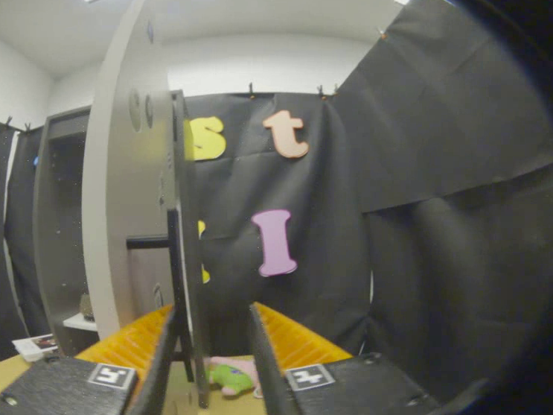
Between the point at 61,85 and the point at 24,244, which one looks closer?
the point at 24,244

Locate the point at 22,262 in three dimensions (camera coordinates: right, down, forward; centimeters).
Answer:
(-116.2, 30.8, 60.9)

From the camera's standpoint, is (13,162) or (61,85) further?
(61,85)

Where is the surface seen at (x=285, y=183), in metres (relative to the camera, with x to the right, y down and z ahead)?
(0.039, -0.111, 0.982)

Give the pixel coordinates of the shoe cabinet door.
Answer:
(128, 188)

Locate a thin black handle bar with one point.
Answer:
(175, 270)

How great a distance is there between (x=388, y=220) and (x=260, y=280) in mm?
578

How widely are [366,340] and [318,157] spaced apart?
96.9cm

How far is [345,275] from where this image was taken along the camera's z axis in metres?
0.949

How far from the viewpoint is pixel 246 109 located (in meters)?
1.025

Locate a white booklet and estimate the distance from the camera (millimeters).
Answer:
[36,346], 321 millimeters

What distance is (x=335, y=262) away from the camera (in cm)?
95.4

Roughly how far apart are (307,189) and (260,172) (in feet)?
0.676

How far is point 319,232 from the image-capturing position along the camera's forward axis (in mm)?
973

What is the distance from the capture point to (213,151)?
93.4cm

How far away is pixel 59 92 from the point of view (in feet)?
3.440

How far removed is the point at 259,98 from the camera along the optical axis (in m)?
1.047

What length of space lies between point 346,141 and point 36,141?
155.7cm

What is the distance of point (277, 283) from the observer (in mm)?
910

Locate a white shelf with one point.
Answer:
[81,323]
